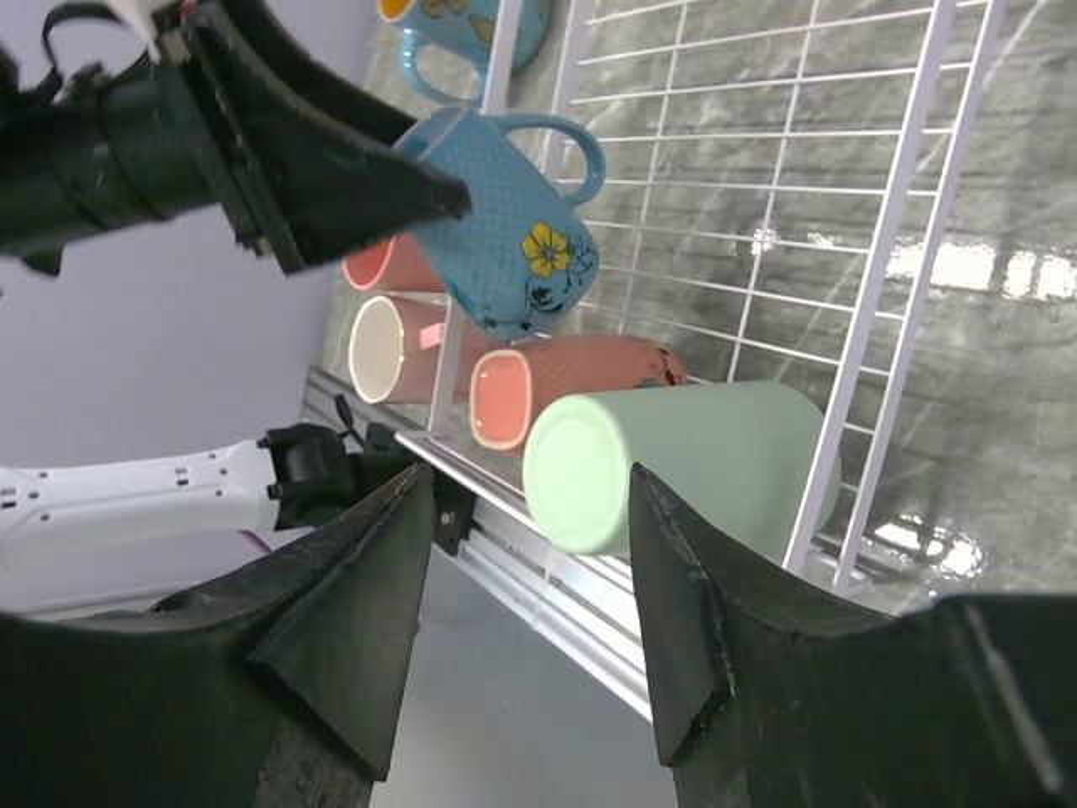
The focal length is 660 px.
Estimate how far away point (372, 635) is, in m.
0.102
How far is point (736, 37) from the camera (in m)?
0.406
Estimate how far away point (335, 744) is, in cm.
8.5
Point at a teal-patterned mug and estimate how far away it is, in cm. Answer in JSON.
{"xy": [517, 261], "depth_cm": 32.3}
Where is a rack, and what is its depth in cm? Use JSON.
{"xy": [753, 315], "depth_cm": 39.1}
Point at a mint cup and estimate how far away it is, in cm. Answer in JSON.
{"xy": [731, 446], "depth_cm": 25.1}
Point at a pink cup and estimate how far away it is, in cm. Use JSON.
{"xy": [522, 379], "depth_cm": 31.4}
